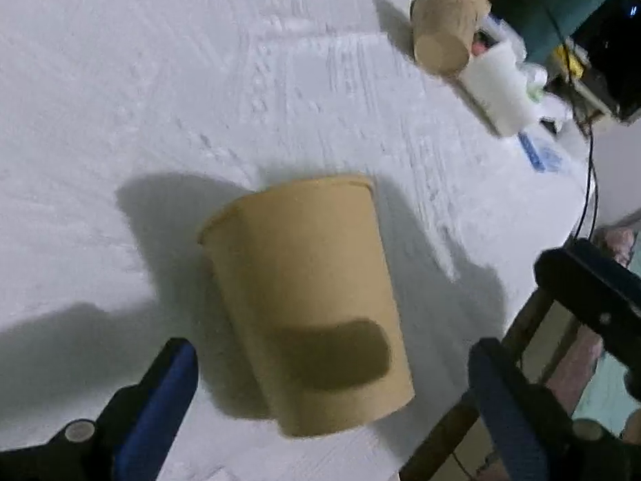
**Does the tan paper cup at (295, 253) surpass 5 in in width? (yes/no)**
No.

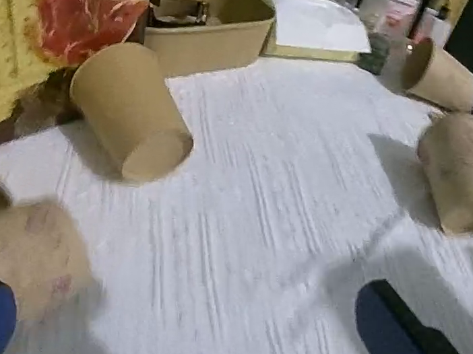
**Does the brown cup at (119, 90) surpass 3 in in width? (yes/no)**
No.

